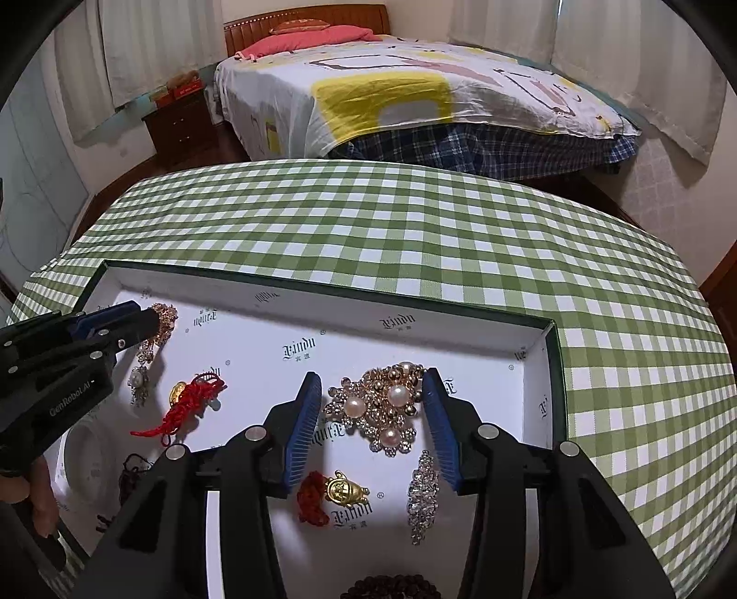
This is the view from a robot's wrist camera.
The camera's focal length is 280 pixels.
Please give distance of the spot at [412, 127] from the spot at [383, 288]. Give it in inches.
~12.3 in
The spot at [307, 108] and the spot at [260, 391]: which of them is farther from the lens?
the spot at [307, 108]
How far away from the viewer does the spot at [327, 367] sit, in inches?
~5.7 in
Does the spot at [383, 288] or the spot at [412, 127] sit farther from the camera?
the spot at [412, 127]
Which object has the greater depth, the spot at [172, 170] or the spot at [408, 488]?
the spot at [172, 170]
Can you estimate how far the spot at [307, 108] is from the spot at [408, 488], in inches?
~15.2 in
